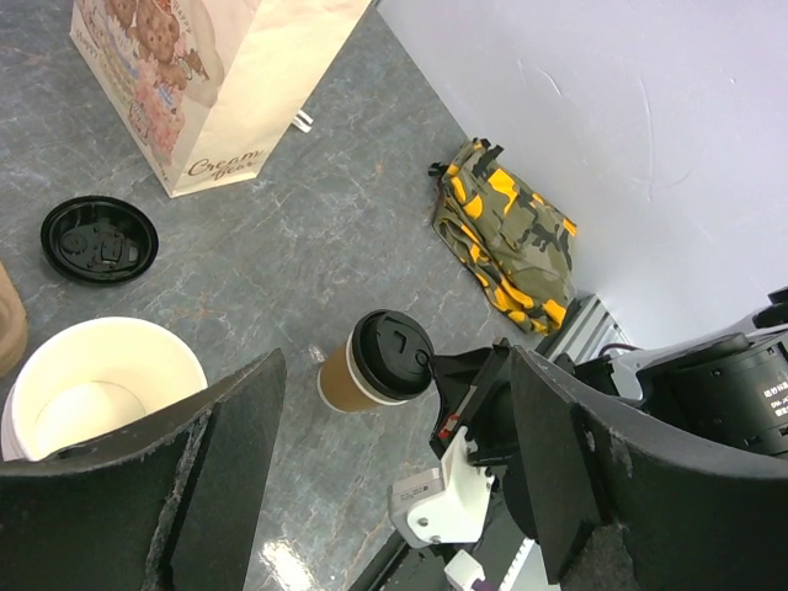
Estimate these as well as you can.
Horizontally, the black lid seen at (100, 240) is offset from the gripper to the left.
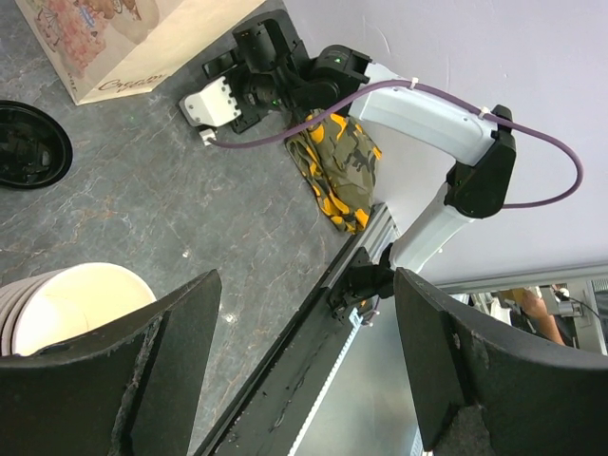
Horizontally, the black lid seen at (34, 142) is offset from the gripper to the left.
